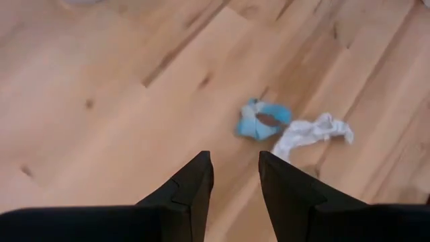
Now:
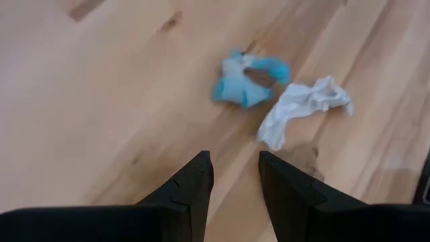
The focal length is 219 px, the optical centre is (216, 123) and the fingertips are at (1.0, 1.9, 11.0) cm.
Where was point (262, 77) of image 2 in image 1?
[269, 119]
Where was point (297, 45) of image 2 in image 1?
[304, 87]
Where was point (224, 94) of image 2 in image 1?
[243, 130]
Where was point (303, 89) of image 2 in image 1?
[305, 124]
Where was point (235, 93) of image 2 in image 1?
[250, 130]
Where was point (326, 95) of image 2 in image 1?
[327, 127]
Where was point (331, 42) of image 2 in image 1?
[335, 82]
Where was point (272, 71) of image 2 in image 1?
[275, 115]
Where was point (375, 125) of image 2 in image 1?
[379, 150]
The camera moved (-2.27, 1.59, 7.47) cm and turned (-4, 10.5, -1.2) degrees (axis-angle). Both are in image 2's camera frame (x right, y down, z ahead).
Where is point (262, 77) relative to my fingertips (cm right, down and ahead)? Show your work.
Same point in image 1: (269, 119)
Lens distortion: small
Corrected for the turn = (269, 119) rotated by (4, -10.5, 1.2) degrees = (228, 105)
Shift in x = 228 - 262 = -34 px
Pixels from centre = 228 - 216 = 12 px
Depth = (focal length * move right - pixels from centre * move ahead) / shift = (219 * (-2.27) - 12 * 7.47) / (-34) = (-497.13 - 89.64) / (-34) = -586.77 / (-34) = 17.3 cm
Right of the camera = (x - centre x) * depth / focal length = (262 - 216) * 17.3 / 219 = 3.6 cm
Down from the camera = (y - centre y) * depth / focal length = (77 - 123) * 17.3 / 219 = -3.6 cm
Offset = (right, down, depth) - fingertips = (3.6, -3.6, 17.3) - (1.0, 1.9, 11.0) = (2.6, -5.5, 6.3) cm
Is that point where the fingertips would close? no
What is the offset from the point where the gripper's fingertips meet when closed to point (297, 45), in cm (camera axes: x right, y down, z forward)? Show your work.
Same point in image 1: (304, 87)
Lens distortion: small
Corrected for the turn = (304, 87) rotated by (4, -10.5, 1.2) degrees = (262, 75)
Shift in x = 262 - 297 = -35 px
Pixels from centre = 262 - 216 = 46 px
Depth = (focal length * move right - pixels from centre * move ahead) / shift = (219 * (-2.27) - 46 * 7.47) / (-35) = (-497.13 - 343.62) / (-35) = -840.75 / (-35) = 24.0 cm
Right of the camera = (x - centre x) * depth / focal length = (297 - 216) * 24.0 / 219 = 8.9 cm
Down from the camera = (y - centre y) * depth / focal length = (45 - 123) * 24.0 / 219 = -8.5 cm
Offset = (right, down, depth) - fingertips = (8.9, -8.5, 24.0) - (1.0, 1.9, 11.0) = (7.9, -10.4, 13.0) cm
Is that point where the fingertips would close? no
